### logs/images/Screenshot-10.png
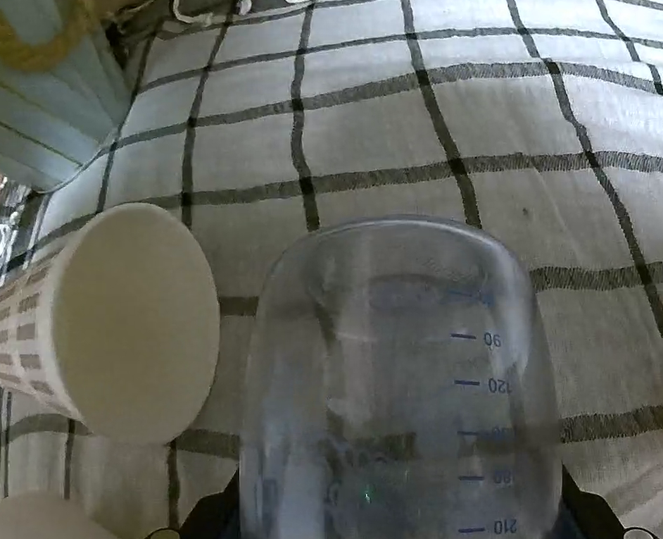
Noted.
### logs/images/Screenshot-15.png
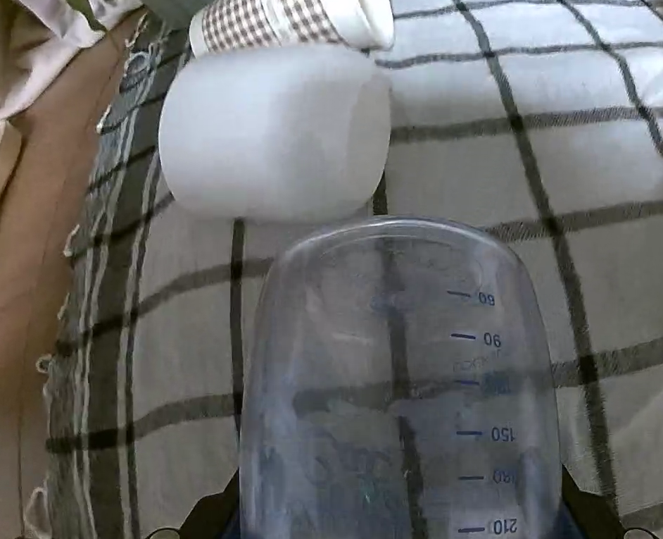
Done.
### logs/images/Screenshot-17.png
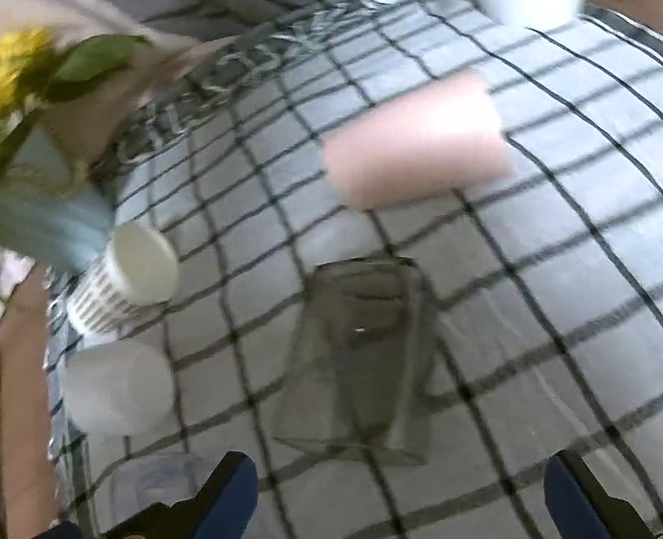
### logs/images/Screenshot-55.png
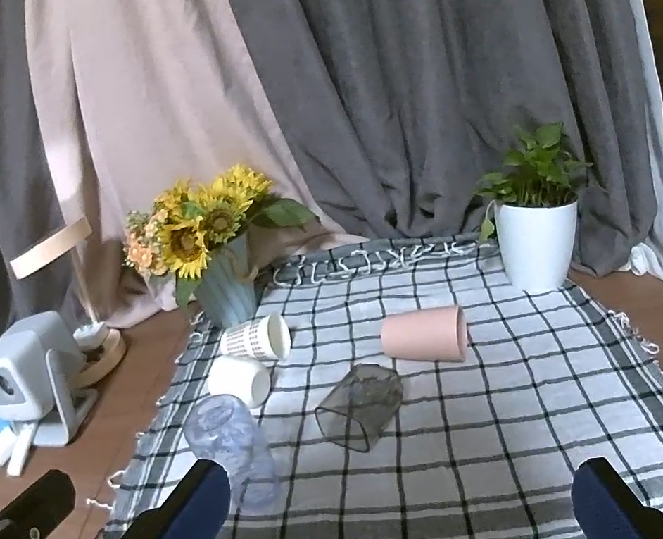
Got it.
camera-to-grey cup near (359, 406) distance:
0.513 m
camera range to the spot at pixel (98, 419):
0.626 m
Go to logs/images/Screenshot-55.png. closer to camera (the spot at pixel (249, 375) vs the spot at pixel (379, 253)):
the spot at pixel (249, 375)
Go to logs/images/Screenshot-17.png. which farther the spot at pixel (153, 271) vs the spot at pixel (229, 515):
the spot at pixel (153, 271)
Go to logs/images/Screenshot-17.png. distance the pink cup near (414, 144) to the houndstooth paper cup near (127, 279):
0.221 m
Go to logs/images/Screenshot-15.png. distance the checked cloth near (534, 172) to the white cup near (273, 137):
0.095 m
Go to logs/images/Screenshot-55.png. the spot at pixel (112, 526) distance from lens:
0.413 m
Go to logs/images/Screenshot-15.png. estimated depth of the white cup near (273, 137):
0.126 m
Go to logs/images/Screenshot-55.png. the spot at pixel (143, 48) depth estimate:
0.700 m
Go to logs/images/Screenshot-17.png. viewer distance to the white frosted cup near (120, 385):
0.244 m
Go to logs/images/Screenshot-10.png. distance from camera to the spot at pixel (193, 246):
0.150 m
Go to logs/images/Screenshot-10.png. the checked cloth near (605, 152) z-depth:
0.150 m
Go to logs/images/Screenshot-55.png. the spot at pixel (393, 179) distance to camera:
0.797 m
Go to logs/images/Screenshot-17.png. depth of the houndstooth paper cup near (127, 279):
0.300 m
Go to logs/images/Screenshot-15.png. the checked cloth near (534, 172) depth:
0.148 m
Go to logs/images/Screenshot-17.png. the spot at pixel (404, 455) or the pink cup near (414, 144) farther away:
the pink cup near (414, 144)
